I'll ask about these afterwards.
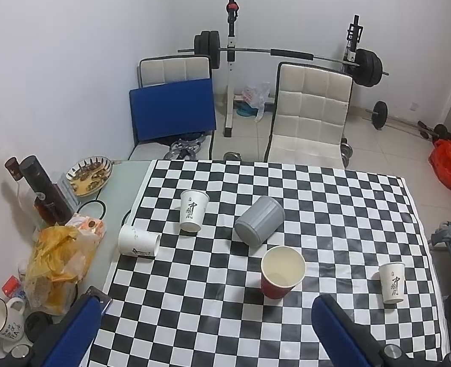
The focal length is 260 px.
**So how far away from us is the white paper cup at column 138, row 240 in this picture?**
About 557 mm.

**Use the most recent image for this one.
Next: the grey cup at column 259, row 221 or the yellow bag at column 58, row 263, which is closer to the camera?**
The yellow bag is closer.

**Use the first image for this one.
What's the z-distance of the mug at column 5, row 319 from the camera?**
About 379 mm from the camera.

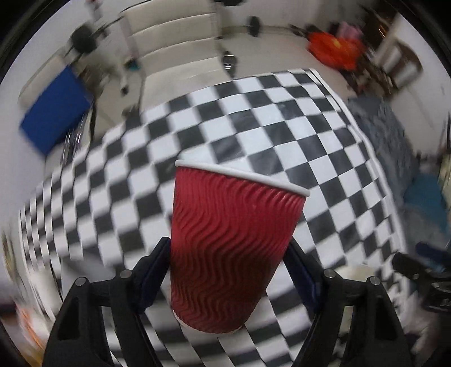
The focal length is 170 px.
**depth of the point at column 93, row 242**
211 mm.

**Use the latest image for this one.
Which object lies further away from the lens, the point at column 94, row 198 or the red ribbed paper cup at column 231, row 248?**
Looks like the point at column 94, row 198.

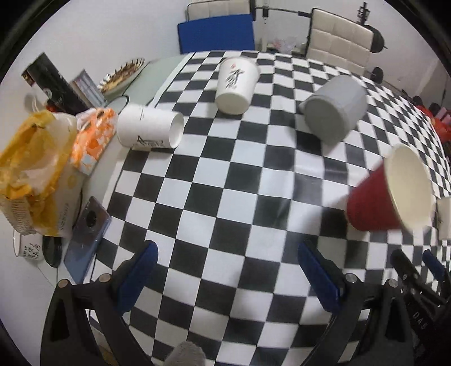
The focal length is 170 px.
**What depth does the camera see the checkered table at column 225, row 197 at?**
I'd estimate 217 mm.

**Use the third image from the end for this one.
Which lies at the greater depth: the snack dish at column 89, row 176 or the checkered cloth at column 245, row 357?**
Looks like the snack dish.

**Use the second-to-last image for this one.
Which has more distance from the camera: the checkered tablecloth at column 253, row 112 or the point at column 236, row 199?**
Farther: the checkered tablecloth at column 253, row 112

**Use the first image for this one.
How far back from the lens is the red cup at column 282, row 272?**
Approximately 473 mm.

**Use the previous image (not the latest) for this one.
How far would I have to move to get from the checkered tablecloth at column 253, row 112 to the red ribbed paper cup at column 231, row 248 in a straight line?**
They're about 250 mm apart.

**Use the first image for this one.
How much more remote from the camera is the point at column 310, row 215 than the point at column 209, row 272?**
About 113 mm.

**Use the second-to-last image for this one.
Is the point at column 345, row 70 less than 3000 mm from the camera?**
Yes.

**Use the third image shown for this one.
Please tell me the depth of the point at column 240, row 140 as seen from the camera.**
About 245 mm from the camera.

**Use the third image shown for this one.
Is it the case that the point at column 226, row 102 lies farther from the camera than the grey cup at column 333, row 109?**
Yes.

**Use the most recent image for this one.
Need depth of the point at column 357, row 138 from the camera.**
I'd estimate 229 mm.

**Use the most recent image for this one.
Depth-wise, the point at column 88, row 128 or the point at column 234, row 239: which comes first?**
The point at column 234, row 239 is nearer the lens.

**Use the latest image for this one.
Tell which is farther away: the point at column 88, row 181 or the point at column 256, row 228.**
I think the point at column 88, row 181.

